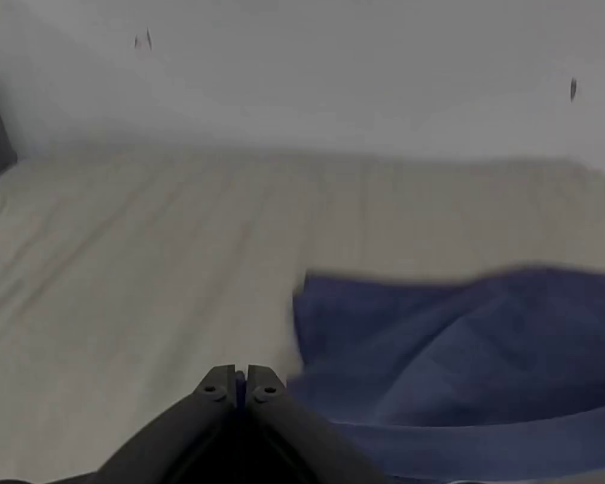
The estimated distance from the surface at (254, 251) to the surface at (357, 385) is 207 millimetres.
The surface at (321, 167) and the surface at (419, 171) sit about 177 millimetres from each other.
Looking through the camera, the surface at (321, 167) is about 600 millimetres away.
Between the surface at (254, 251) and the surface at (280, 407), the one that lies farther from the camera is the surface at (254, 251).
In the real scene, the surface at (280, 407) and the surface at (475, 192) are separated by 544 millimetres, point to point.
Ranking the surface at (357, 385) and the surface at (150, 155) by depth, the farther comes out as the surface at (150, 155).
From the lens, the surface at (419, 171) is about 585 millimetres away.
